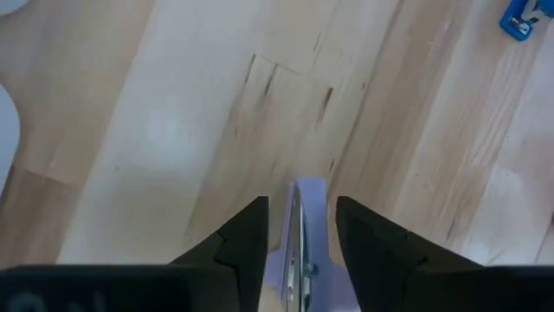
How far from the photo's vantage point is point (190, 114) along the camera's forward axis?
4.59 inches

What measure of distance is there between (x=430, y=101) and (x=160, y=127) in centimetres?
12.3

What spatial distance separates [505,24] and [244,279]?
0.16 m

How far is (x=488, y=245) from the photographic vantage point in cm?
14.2

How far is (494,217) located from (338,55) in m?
0.12

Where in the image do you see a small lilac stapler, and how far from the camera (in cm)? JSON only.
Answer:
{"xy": [302, 227], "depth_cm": 10.3}

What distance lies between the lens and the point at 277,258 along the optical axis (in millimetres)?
121

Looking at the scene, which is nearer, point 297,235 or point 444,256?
point 444,256

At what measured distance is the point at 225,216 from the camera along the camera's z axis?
0.398ft

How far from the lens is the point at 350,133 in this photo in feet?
0.42

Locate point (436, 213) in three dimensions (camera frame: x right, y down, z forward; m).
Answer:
(0.078, 0.027, 0.137)

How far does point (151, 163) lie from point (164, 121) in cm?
1.8

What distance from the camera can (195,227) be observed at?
0.392ft

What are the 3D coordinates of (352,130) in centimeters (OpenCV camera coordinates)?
(3.4, -1.3, 12.8)

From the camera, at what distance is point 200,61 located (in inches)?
4.56

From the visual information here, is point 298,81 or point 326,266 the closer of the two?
point 326,266

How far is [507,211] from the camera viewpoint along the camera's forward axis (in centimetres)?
14.3

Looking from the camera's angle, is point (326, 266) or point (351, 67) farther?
point (351, 67)
